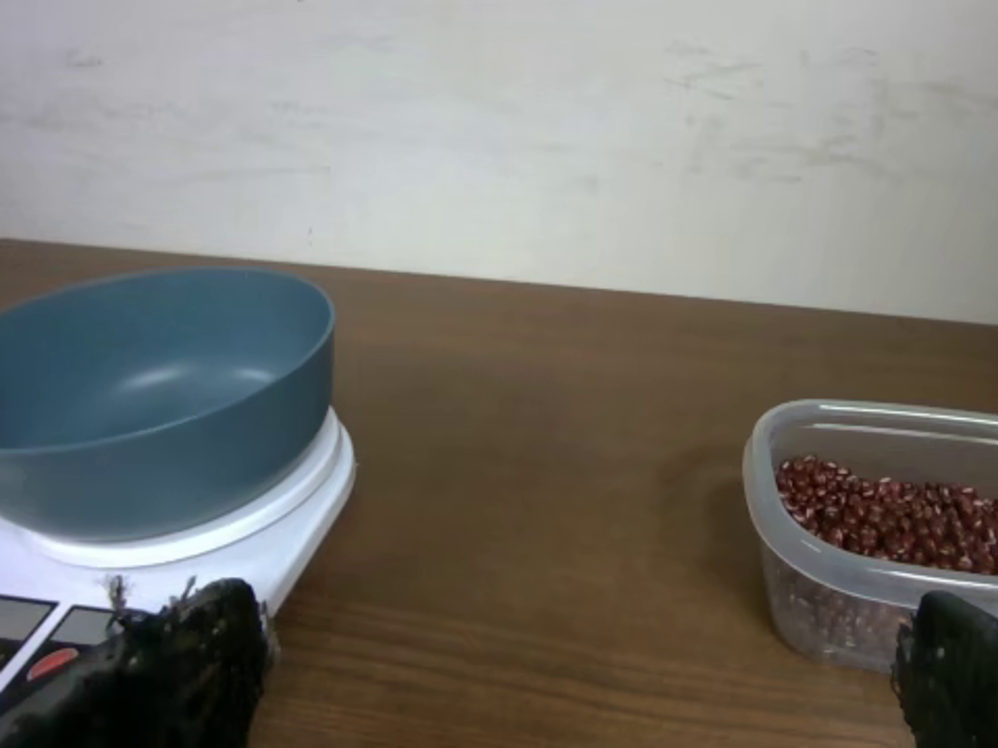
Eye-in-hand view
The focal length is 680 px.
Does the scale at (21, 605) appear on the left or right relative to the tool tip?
left

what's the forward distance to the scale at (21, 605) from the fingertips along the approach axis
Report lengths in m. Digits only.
0.133

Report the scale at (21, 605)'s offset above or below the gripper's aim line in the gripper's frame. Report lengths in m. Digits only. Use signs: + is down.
0.126

